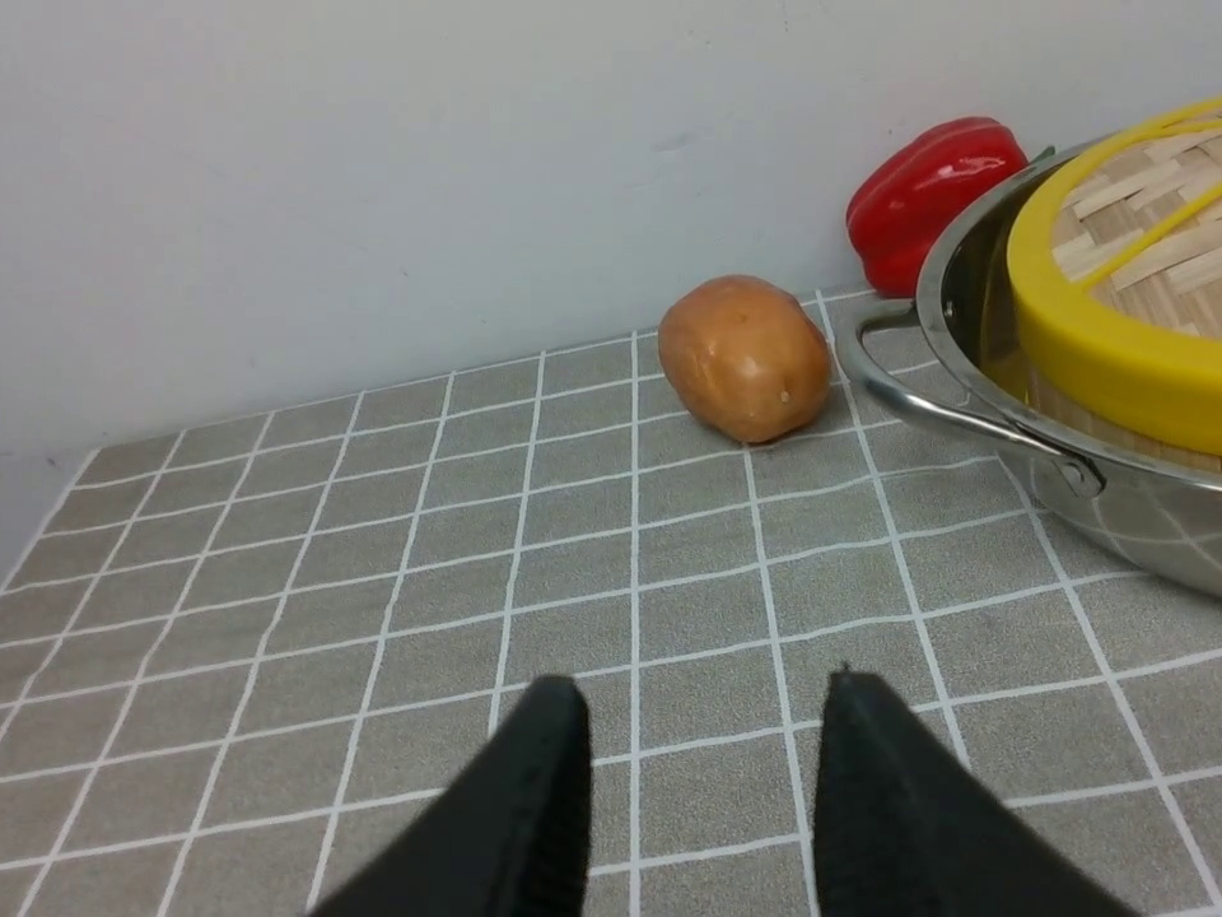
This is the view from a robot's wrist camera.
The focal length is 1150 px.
> If you trim the photo inward from its left edge, which gets cut off first, the red bell pepper at 964,154 or the brown potato?
[1] the brown potato
[2] the red bell pepper
1
> From the camera's view, which side of the red bell pepper at 964,154 should I push, right or left, to slide it toward the brown potato?
[1] right
[2] left
1
> Using screen coordinates where y increases downward, is the dy needed to move a cursor from the brown potato to the red bell pepper at 964,154 positive or negative?
[1] negative
[2] positive
1
